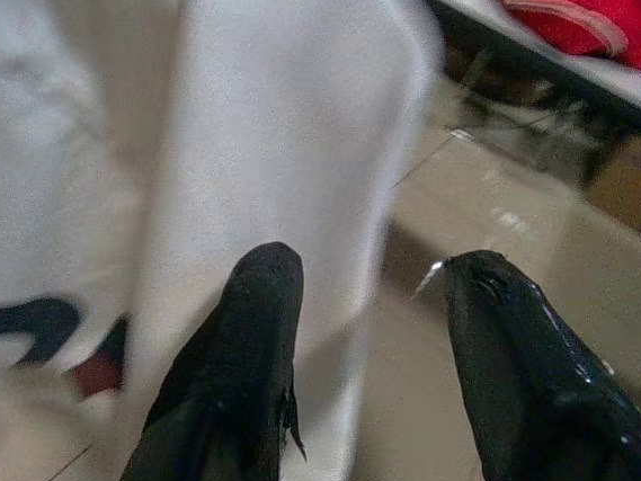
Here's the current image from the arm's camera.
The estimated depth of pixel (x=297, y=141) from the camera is 13 centimeters.
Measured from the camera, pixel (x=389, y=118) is 12 centimeters away.
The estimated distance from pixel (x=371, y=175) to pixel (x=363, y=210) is 1 centimeter.
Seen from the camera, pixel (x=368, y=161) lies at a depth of 12 centimeters.
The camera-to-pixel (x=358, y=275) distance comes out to 11 centimeters.
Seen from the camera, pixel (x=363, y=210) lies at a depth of 12 centimeters.
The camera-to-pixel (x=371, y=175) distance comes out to 12 centimeters.
